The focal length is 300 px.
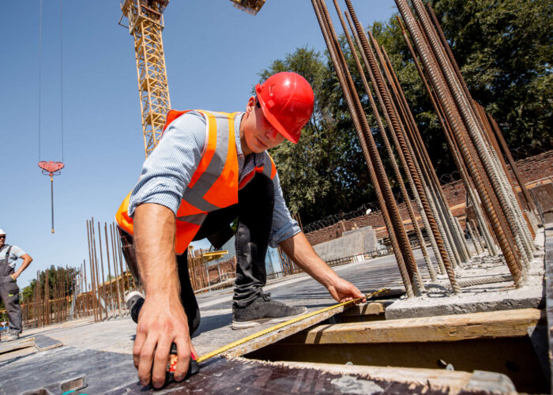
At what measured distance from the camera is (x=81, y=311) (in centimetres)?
1470

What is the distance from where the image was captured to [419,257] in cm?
471

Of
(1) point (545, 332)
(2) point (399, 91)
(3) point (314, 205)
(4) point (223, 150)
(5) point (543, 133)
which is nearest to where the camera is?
(1) point (545, 332)

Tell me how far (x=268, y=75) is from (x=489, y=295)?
27.8 m

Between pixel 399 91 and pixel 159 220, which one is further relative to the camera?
pixel 399 91

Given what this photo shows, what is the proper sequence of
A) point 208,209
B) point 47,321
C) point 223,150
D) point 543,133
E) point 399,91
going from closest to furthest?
point 223,150
point 208,209
point 399,91
point 47,321
point 543,133

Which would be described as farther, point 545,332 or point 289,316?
point 289,316

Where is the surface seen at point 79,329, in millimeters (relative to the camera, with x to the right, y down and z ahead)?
(-2917, 1947, 4398)

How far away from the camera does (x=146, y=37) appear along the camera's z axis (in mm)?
26688

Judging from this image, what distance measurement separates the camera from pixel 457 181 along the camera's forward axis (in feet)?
48.2

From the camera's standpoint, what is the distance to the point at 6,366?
184 centimetres

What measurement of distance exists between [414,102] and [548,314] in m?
21.8

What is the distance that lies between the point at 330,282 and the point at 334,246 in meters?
11.9

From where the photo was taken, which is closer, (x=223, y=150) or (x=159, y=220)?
(x=159, y=220)

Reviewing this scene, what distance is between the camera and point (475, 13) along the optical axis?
18.0 metres

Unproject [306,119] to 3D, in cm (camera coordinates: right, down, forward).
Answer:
(18, -45, 173)

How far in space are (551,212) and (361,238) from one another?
23.0 feet

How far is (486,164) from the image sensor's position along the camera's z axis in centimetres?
129

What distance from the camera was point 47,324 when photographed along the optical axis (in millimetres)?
11539

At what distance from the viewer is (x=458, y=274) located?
5.66 ft

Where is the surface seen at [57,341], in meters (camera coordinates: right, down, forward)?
(-1.88, 1.23, 2.54)

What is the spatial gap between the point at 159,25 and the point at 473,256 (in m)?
32.0

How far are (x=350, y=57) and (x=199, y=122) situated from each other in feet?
82.8
